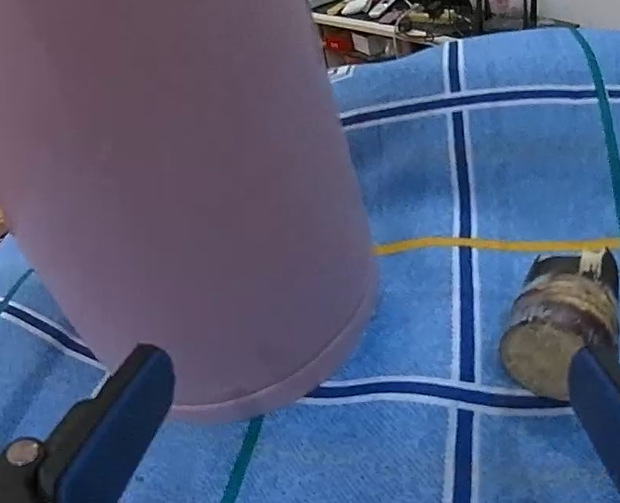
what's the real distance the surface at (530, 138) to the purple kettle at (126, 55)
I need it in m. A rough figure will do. 0.19 m
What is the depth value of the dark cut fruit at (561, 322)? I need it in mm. 131 mm
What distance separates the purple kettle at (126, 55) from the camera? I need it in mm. 98 mm
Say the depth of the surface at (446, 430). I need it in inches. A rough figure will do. 6 in
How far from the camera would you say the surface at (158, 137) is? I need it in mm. 112 mm
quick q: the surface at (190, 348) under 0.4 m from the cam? yes
